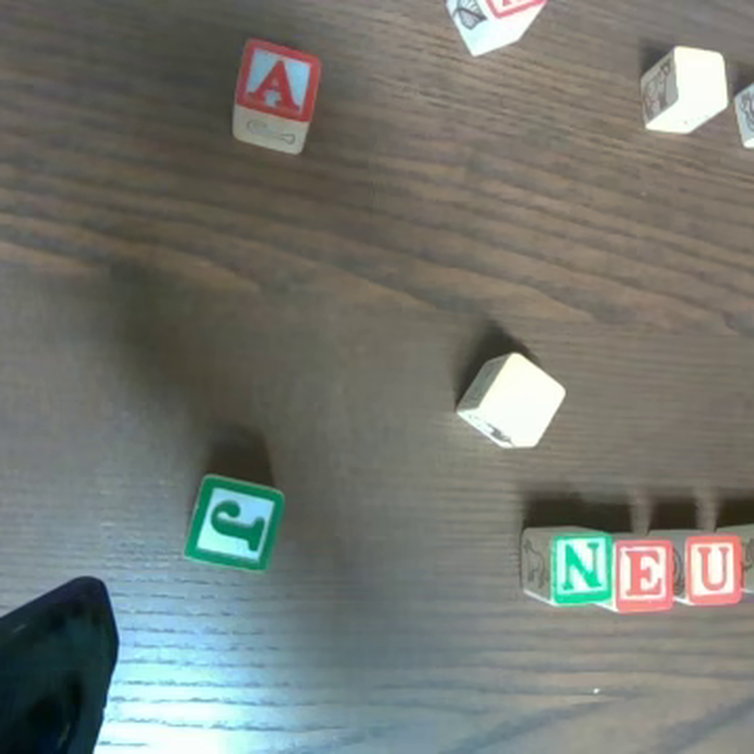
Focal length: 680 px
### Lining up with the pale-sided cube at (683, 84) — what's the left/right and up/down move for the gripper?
You'd go 12.0 centimeters to the right and 5.5 centimeters up.

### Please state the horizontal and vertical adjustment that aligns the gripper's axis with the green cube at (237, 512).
The sideways and vertical offset from the gripper's axis to the green cube at (237, 512) is 7.3 centimeters to the left and 8.1 centimeters down.

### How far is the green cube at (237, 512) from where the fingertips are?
17.0 centimeters, roughly.

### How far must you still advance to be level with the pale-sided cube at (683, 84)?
About 29.3 centimeters.

